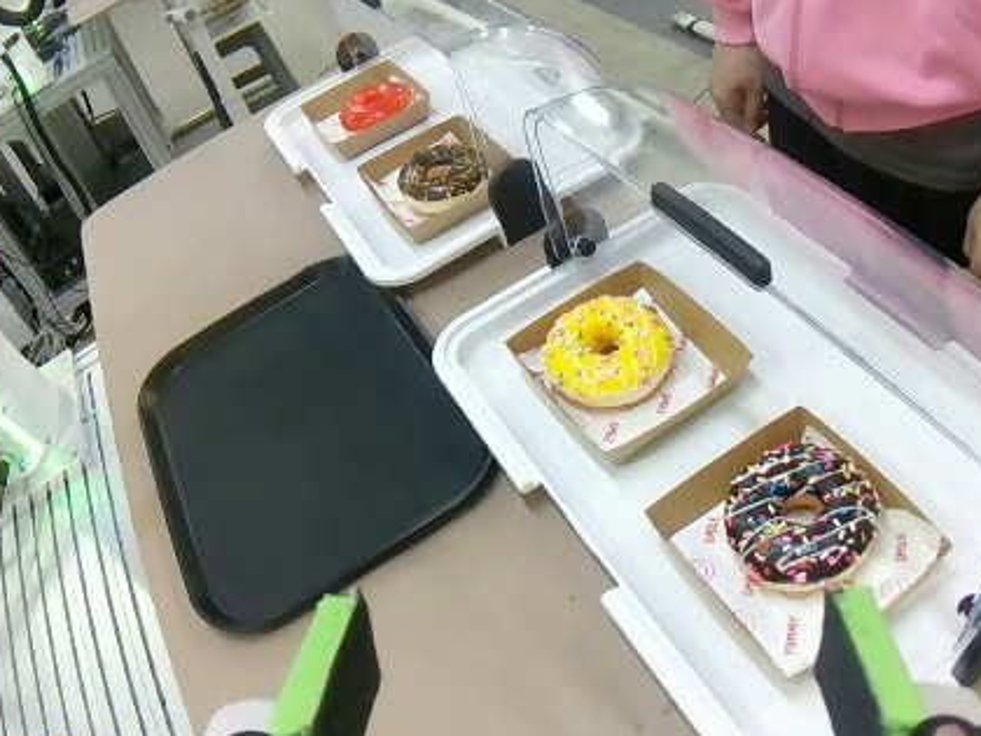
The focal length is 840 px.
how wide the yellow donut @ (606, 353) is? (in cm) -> 9.2 cm.
